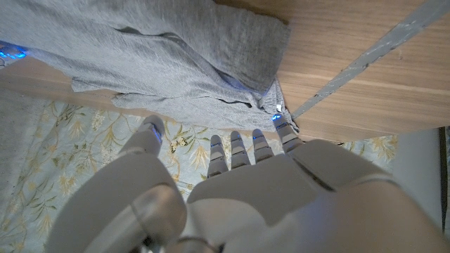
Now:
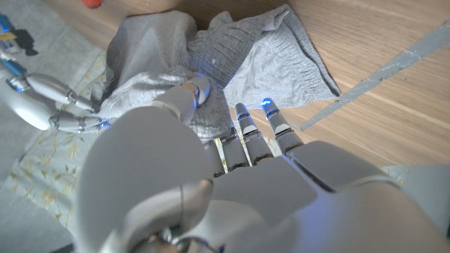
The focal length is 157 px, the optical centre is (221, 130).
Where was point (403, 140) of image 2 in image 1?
[401, 114]
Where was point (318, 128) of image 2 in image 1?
[302, 120]
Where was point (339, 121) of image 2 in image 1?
[324, 111]
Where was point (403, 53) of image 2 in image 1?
[395, 28]
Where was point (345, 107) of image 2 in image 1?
[327, 99]
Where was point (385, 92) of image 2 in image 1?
[374, 76]
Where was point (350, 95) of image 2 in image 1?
[330, 87]
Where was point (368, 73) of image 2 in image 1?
[348, 61]
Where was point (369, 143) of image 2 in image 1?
[361, 122]
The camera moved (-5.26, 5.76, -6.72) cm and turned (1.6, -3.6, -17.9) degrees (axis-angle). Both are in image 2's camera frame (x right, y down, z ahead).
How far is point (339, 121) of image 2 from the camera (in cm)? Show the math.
Match in image 1: (324, 111)
Lens distortion: small
Corrected for the turn = (324, 111) rotated by (-1.6, 3.6, 17.9) degrees = (339, 150)
Disparity in y = 150 - 121 = 29 px
Pixels from centre = 150 - 130 = 20 px
Depth = (focal length * move down - pixels from centre * move ahead) / disparity = (157 * 5.76 - 20 * (-6.72)) / 29 = (904.32 - (-134.4)) / 29 = 1038.72 / 29 = 35.8 cm
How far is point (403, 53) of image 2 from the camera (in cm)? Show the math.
Match in image 1: (395, 28)
Lens distortion: small, but non-square pixels can throw off triangulation
Estimated depth ≈ 17.9 cm
